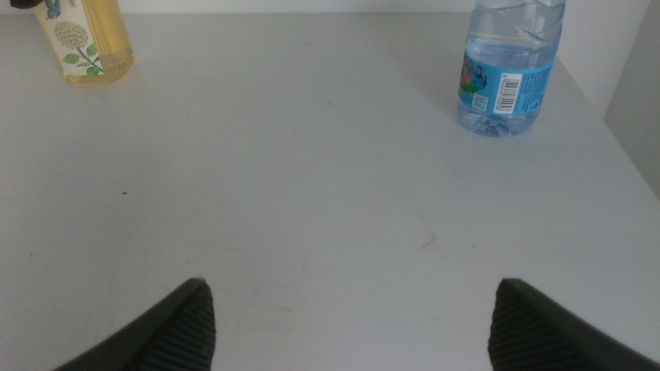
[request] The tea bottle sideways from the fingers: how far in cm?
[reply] 22.0 left
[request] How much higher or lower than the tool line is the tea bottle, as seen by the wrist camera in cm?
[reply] 4.4 up
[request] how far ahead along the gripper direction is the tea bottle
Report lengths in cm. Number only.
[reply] 33.3
